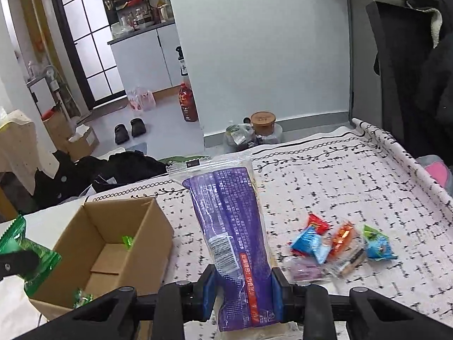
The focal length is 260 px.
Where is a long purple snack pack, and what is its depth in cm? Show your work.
Location: (224, 199)
Edge pixels: (214, 170), (254, 326)
Size in the image = √((254 − 214)² + (326 − 170)²) = 161 px
True size ≈ 8.1 cm
Distance from the camera = focal length × true size ÷ size in the image = 260 × 8.1 ÷ 161 = 13.1 cm
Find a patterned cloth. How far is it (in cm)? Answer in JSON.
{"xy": [357, 175], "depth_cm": 44.1}
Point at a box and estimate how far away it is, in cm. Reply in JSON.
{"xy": [85, 141], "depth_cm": 165.4}
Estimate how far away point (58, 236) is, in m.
0.479
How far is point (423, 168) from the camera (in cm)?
37.4
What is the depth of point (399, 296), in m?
0.272
